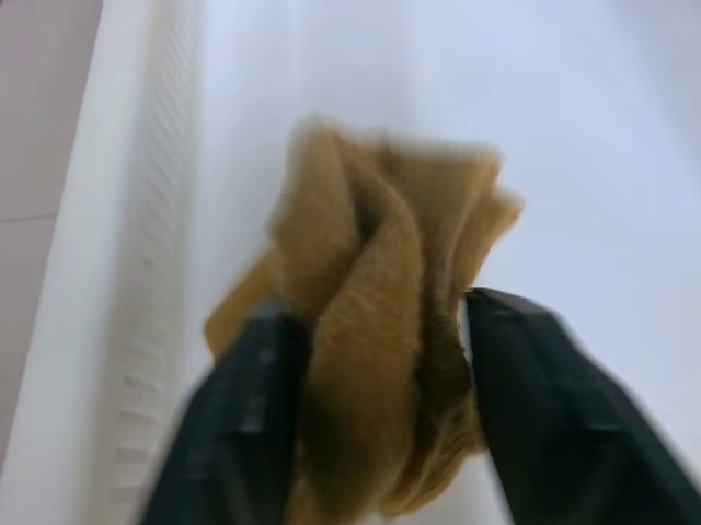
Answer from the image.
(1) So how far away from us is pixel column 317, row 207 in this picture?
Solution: 9.0 cm
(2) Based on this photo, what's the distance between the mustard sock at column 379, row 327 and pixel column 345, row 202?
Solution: 2.8 cm
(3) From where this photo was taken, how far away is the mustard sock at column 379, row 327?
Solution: 7.5 cm
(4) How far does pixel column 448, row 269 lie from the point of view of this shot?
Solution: 9.1 cm
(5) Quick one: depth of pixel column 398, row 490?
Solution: 8.2 cm
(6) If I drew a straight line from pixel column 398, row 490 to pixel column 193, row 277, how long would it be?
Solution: 10.5 cm
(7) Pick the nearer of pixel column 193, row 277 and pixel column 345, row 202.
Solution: Pixel column 345, row 202
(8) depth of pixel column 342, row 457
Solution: 7.3 cm
